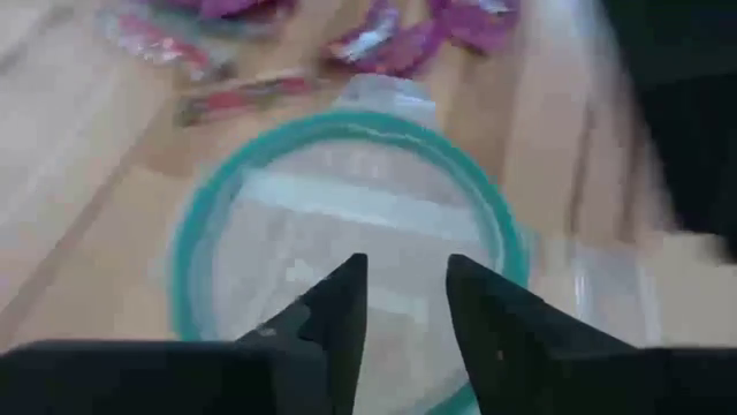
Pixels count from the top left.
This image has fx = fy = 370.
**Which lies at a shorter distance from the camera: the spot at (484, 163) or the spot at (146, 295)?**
The spot at (146, 295) is nearer the lens.

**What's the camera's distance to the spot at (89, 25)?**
282 millimeters, roughly.

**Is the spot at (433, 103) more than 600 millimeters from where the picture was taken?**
no

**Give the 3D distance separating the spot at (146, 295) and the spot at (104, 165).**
About 93 millimeters, straight-line.

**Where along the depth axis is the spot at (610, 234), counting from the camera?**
The spot at (610, 234) sits about 234 millimeters away.

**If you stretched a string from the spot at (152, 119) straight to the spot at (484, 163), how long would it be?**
Around 226 millimeters.

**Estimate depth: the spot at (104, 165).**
It's 231 millimeters away.

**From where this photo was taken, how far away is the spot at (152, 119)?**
I'd estimate 250 millimeters.

